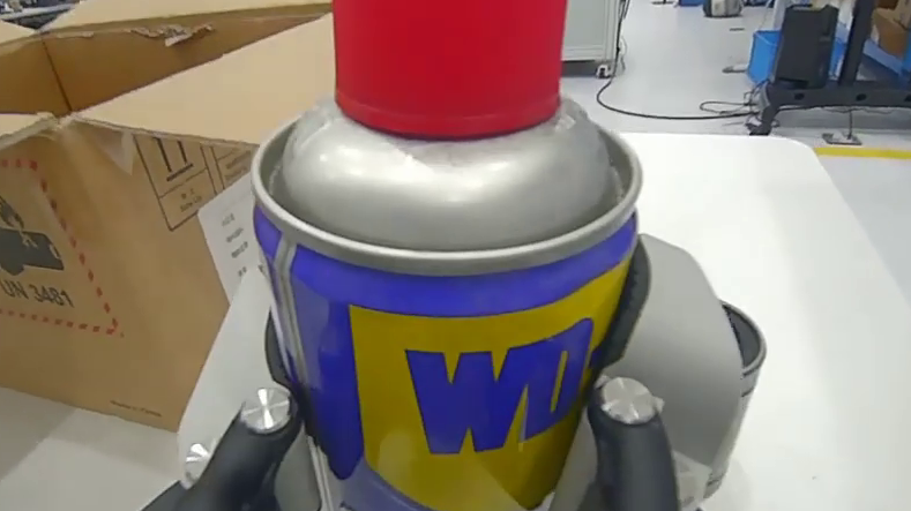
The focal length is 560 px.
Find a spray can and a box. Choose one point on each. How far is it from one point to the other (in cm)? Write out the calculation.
Spray can: at (447, 220), depth ≈ 7.2 cm
Box: at (10, 220), depth ≈ 22.6 cm
Difference in the image plane ≈ 17.4 cm
Depth difference = 22.6 - 7.2 = 15.4 cm
Straight-line distance = √(difference in the image plane² + depth difference²) = √(17.4² + 15.4²) = 23.2 cm
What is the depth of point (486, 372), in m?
0.080
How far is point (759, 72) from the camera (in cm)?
275.9
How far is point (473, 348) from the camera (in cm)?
7.8
